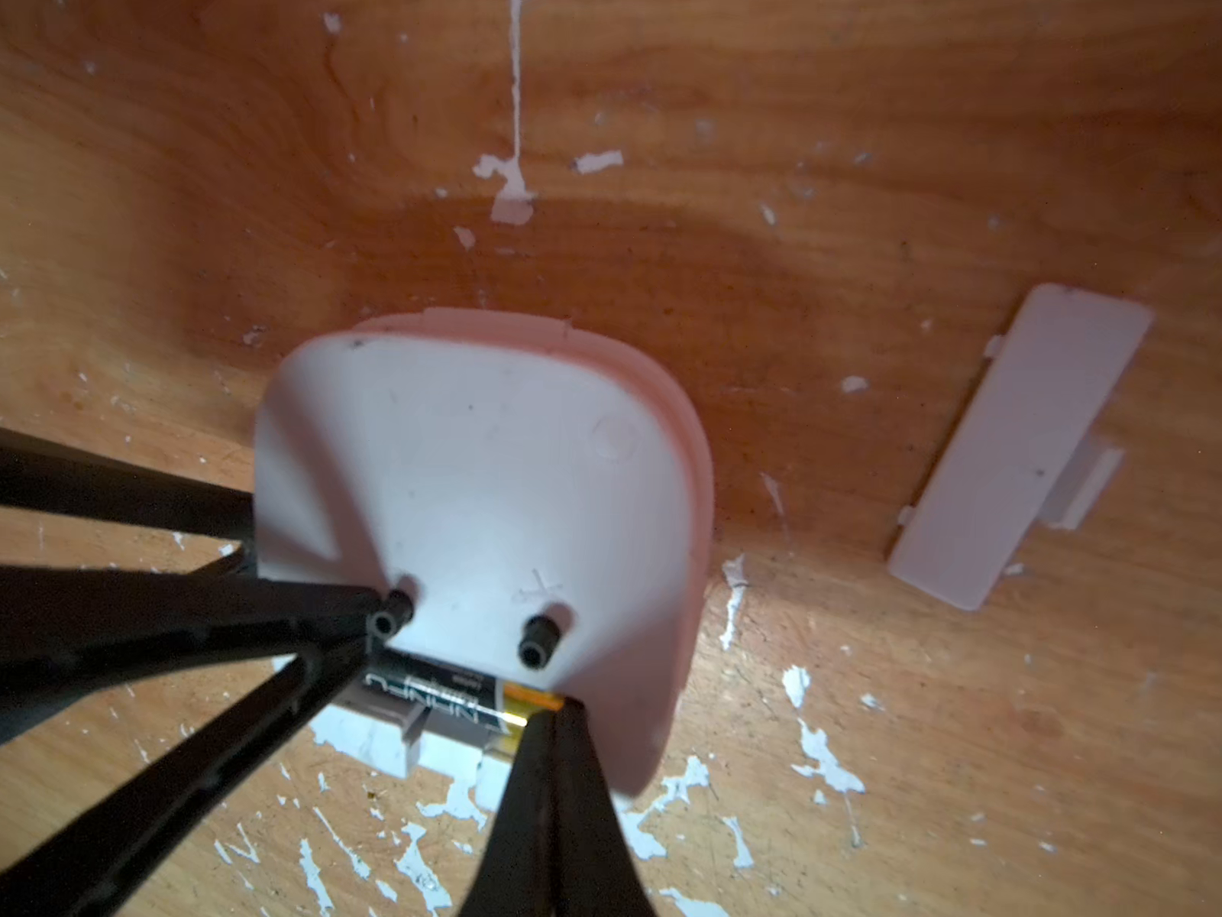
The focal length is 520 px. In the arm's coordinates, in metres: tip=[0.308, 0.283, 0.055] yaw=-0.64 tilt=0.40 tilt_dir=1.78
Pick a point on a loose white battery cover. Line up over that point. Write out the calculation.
Loose white battery cover: pixel (1013, 445)
Spot straight below the gripper: (608, 625)
Error right in the image ≈ 0.079 m
Error up in the image ≈ 0.050 m
Image right, in the arm's axes = (cos(yaw), sin(yaw)) = (cos(-0.64), sin(-0.64)) = (0.802, -0.597)
Image up, in the arm's axes = (-sin(yaw), cos(yaw)) = (0.597, 0.802)
Move = error right · image right + error up · image up = 0.079 · (0.802, -0.597) + 0.050 · (0.597, 0.802) = (0.093, -0.007) m
Goal = tip + move = (0.308, 0.283) + (0.093, -0.007) = (0.401, 0.276) m
Length of the move = √(0.093² + (-0.007)²) = 0.093 m
Lined up already (within 0.02 m)? 0.093 ≥ 0.02, so no
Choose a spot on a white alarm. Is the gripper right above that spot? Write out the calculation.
White alarm: pixel (482, 475)
Spot straight below the gripper: (608, 625)
Error right in the image ≈ -0.015 m
Error up in the image ≈ 0.046 m
Image right, in the arm's axes = (cos(yaw), sin(yaw)) = (cos(-0.64), sin(-0.64)) = (0.802, -0.597)
Image up, in the arm's axes = (-sin(yaw), cos(yaw)) = (0.597, 0.802)
Move = error right · image right + error up · image up = -0.015 · (0.802, -0.597) + 0.046 · (0.597, 0.802) = (0.015, 0.046) m
Goal = tip + move = (0.308, 0.283) + (0.015, 0.046) = (0.323, 0.329) m
Length of the move = √(0.015² + 0.046²) = 0.048 m
Lined up (within 0.02 m)? 0.048 ≥ 0.02, so no
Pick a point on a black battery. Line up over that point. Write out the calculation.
Black battery: pixel (442, 690)
Spot straight below the gripper: (608, 625)
Error right in the image ≈ -0.027 m
Error up in the image ≈ 0.001 m
Image right, in the arm's axes = (cos(yaw), sin(yaw)) = (cos(-0.64), sin(-0.64)) = (0.802, -0.597)
Image up, in the arm's axes = (-sin(yaw), cos(yaw)) = (0.597, 0.802)
Move = error right · image right + error up · image up = -0.027 · (0.802, -0.597) + 0.001 · (0.597, 0.802) = (-0.021, 0.017) m
Goal = tip + move = (0.308, 0.283) + (-0.021, 0.017) = (0.287, 0.300) m
Length of the move = √((-0.021)² + 0.017²) = 0.027 m
Lined up already (within 0.02 m)? 0.027 ≥ 0.02, so no
